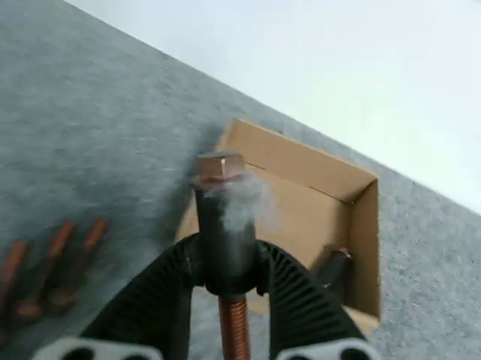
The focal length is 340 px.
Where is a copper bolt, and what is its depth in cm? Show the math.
Position in the image: (62, 296)
Edge pixels: (55, 309), (106, 228)
Size in pixels = √((106 − 55)² + (309 − 228)²) = 96 px
Physical size ≈ 6.7 cm
Distance from the camera = focal length × physical size ÷ size in pixels = 340 × 6.7 ÷ 96 = 23.7 cm
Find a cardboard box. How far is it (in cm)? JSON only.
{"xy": [326, 196], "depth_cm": 37.0}
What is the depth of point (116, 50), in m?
0.421
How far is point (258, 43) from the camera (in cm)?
39.5
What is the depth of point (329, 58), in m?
0.379
